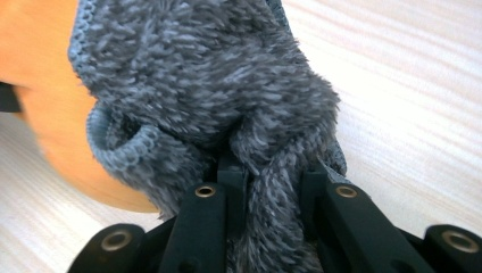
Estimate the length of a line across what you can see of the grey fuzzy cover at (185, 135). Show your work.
True span ≈ 8.3 cm
Edge pixels: (89, 135), (333, 135)
Span in the image = 333 - 89 = 244 px
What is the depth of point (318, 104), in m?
0.08
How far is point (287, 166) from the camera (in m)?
0.08
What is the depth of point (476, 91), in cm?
16.3
